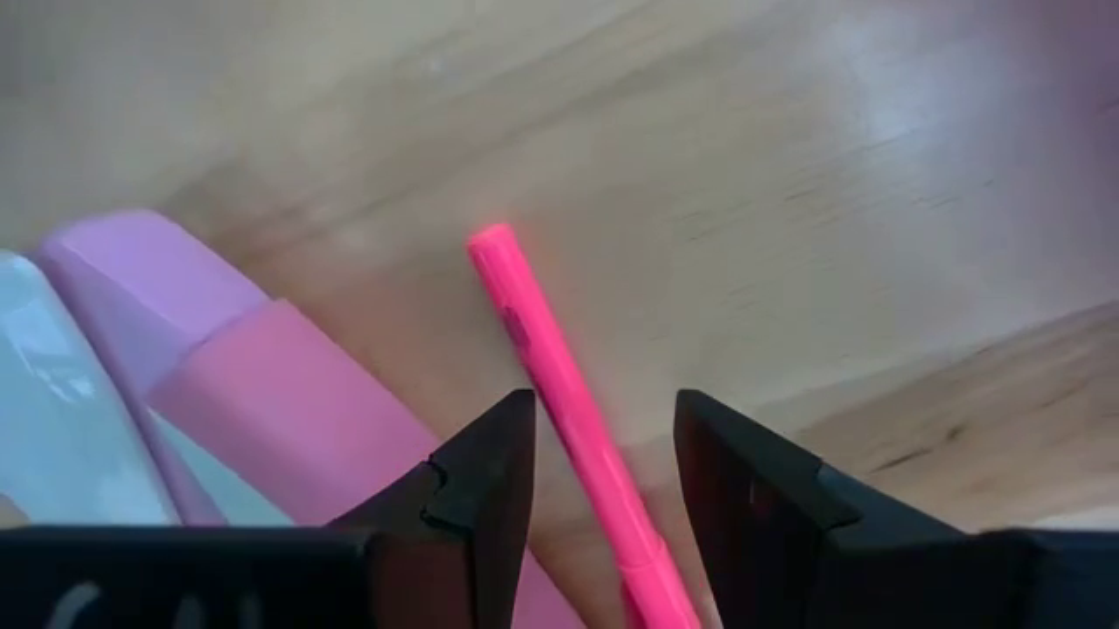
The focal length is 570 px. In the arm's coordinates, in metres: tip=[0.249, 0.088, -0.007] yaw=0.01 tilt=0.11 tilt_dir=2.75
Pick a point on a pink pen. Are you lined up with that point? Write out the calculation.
Pink pen: at (563, 420)
Going straight down, the gripper lands at: (616, 388)
Gap right in the image ≈ -0.011 m
Gap up in the image ≈ -0.005 m
Image right, in the arm's axes = (cos(yaw), sin(yaw)) = (cos(0.01), sin(0.01)) = (1.000, 0.010)
Image up, in the arm's axes = (-sin(yaw), cos(yaw)) = (-0.010, 1.000)
Move = gap right × image right + gap up × image up = -0.011 × (1.000, 0.010) + (-0.005) × (-0.010, 1.000) = (-0.011, -0.005) m
Target = tip + move = (0.249, 0.088) + (-0.011, -0.005) = (0.238, 0.083) m
Distance to move = √((-0.011)² + (-0.005)²) = 0.012 m
Lined up (within 0.02 m)? 0.012 < 0.02, so yes
